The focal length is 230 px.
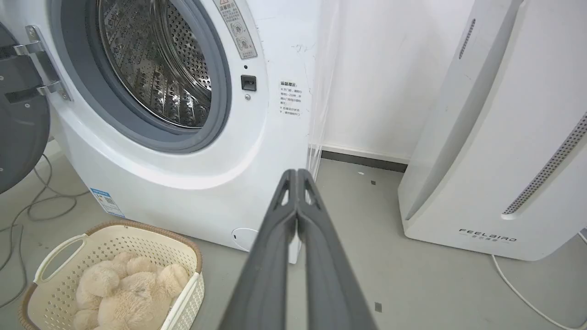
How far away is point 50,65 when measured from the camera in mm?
404

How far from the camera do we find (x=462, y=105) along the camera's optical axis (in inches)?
17.82

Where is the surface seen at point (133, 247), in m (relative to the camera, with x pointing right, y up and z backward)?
(-0.404, -0.214, -0.561)

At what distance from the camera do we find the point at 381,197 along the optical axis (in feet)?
2.706

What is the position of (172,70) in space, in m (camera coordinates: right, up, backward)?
(-0.353, 0.271, -0.652)

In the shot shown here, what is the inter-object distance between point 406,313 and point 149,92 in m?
0.869

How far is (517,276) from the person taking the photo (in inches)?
23.24

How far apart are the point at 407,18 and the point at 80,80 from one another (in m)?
0.810

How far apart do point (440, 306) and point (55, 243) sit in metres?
1.071

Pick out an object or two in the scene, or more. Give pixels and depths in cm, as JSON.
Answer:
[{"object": "open washing machine", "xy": [183, 183], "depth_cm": 49.8}, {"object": "basket", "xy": [138, 244], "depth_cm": 55.2}, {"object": "plush toy", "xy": [128, 286], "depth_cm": 44.3}, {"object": "FEELBIRD appliance", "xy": [481, 138], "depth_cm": 42.9}]

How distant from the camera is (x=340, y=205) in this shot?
791 mm

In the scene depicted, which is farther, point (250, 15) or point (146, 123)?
point (146, 123)

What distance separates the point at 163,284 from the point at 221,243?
163 mm

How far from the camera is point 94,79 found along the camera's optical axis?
0.438m

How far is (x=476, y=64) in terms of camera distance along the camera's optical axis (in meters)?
0.415

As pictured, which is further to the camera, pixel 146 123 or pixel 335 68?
pixel 335 68

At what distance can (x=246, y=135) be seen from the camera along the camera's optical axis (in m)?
0.392

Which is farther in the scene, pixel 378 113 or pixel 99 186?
pixel 378 113
